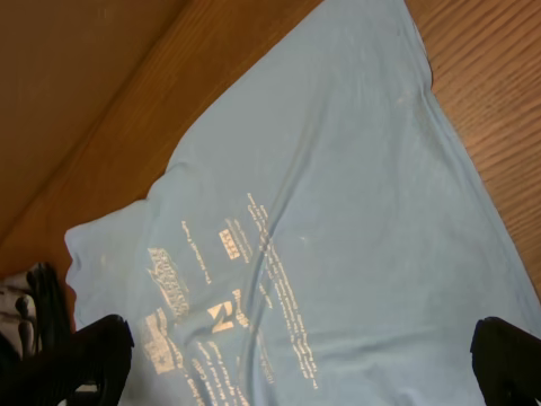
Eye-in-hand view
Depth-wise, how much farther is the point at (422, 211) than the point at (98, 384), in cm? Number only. 27.4
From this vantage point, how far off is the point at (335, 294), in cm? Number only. 41.6
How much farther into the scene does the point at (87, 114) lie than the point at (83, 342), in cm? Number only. 53.8
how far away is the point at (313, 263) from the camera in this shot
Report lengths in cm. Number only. 43.0
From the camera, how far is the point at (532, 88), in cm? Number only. 30.2
